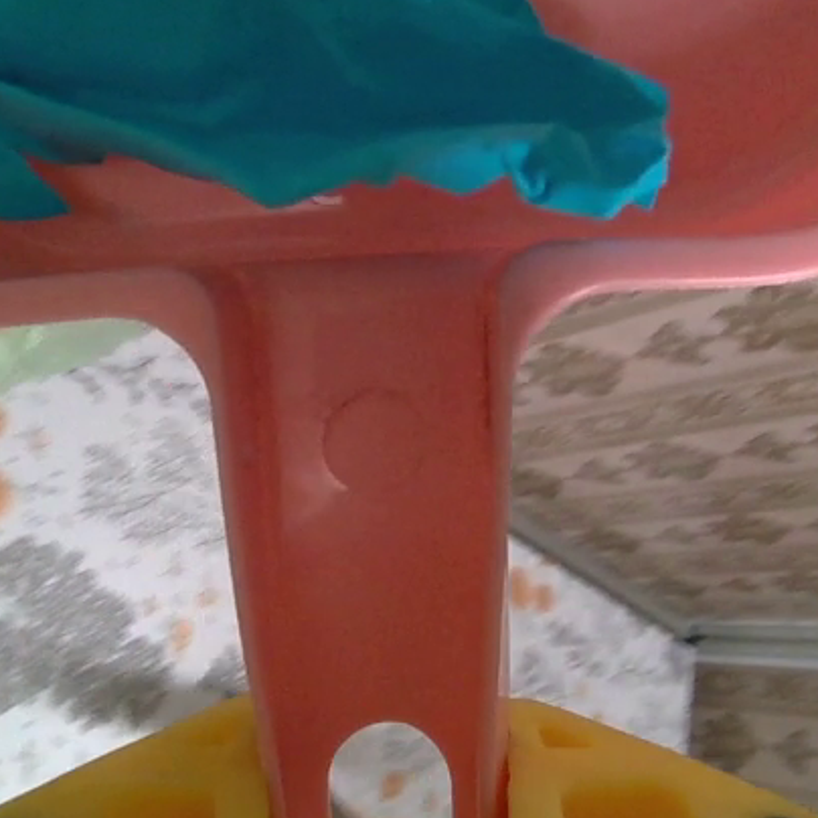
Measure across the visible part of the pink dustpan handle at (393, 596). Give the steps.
True size ≈ 2.4 cm
Edge pixels: (240, 599), (503, 594)
Size in pixels = √((503 - 240)² + (599 - 594)²) = 263 px
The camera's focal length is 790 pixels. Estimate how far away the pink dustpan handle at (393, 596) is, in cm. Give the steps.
Depth = focal length × true size / size in pixels = 790 × 2.4 / 263 = 7.2 cm
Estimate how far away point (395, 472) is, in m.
0.07
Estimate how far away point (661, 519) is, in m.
0.70
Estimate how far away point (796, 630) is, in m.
0.88
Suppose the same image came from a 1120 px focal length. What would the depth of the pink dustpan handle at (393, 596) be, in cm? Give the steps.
Depth = focal length × true size / size in pixels = 1120 × 2.4 / 263 = 10.2 cm
